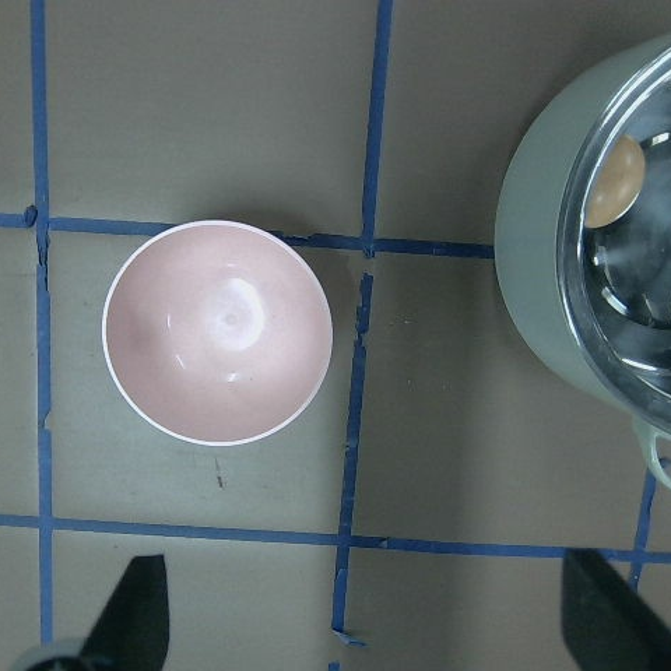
Query: Figure out the distance from the fingertips to the pink bowl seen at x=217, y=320. (Unit: cm) Format: JSON
Result: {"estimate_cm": 33.3}
Query: Looking at the image, how far left or right of the fingertips is the tan egg in cm? Format: JSON Positive means left.
Result: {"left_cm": -17.7}
Query: Based on the wrist camera, what up or down move of the end effector aligns it with the tan egg in cm? Format: JSON Count up as positive.
Result: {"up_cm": 12.6}
Query: So how far away from us is the tan egg in this picture in cm? Format: JSON
Result: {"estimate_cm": 39.8}
